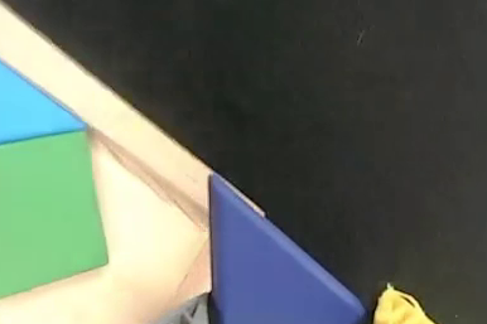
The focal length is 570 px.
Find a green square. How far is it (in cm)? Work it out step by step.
Location: (17, 203)
Endpoints: (5, 144), (40, 284)
Size in pixels = sqrt((40 - 5)^2 + (284 - 144)^2) = 144 px
Physical size ≈ 3.5 cm
Depth = focal length * physical size / size in pixels = 570 * 3.5 / 144 = 13.9 cm
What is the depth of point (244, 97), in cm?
17.8
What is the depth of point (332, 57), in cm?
19.9
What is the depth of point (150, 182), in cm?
16.1
